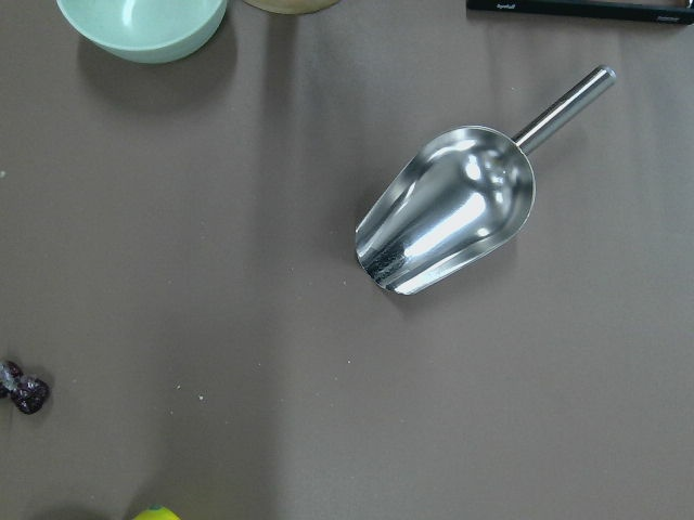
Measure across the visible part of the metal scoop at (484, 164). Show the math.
True size ≈ 8.8 cm
Endpoints: (462, 127), (521, 225)
Apparent size = √((521 - 462)² + (225 - 127)²) = 114 px
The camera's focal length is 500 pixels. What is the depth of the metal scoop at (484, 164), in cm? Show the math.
Depth = focal length × true size / apparent size = 500 × 8.8 / 114 = 38.6 cm
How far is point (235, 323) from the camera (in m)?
0.400
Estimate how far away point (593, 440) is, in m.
0.393
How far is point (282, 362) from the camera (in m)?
0.396
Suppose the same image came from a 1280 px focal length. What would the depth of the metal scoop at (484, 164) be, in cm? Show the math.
Depth = focal length × true size / apparent size = 1280 × 8.8 / 114 = 98.8 cm
